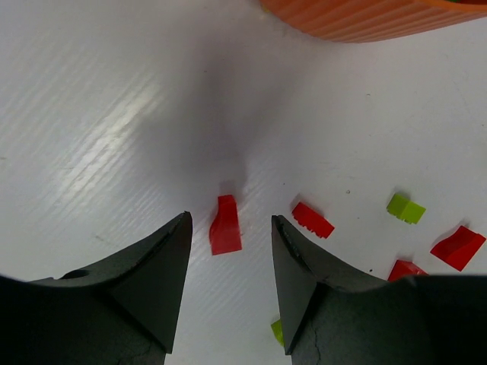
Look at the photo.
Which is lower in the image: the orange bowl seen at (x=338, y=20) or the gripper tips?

the gripper tips

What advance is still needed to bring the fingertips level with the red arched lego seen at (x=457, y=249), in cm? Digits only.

2.5

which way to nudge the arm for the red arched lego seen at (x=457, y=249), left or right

right

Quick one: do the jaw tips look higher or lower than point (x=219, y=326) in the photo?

higher

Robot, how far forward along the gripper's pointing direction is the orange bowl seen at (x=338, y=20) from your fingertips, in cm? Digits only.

4.3

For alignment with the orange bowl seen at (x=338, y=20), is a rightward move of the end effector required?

yep

